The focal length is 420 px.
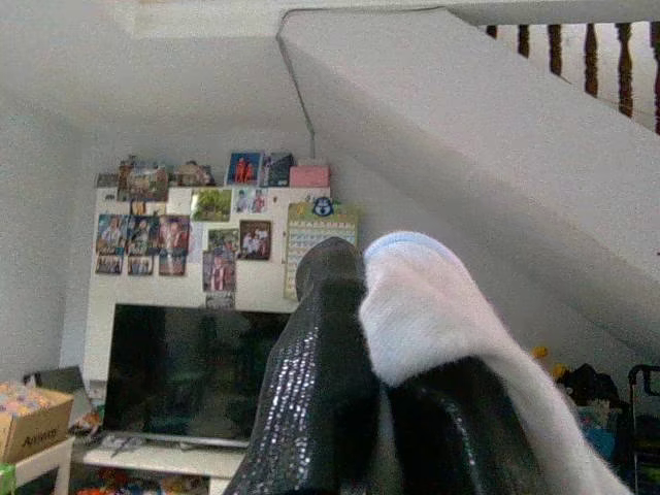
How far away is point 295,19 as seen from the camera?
114.1cm

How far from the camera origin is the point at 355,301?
2.56 inches

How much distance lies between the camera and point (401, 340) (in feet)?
0.19

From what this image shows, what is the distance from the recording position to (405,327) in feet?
0.19

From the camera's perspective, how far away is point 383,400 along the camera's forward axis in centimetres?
5.8

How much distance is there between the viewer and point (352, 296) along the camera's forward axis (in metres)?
0.07

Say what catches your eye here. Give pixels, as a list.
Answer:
- television (185,371)

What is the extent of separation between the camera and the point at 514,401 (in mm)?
61
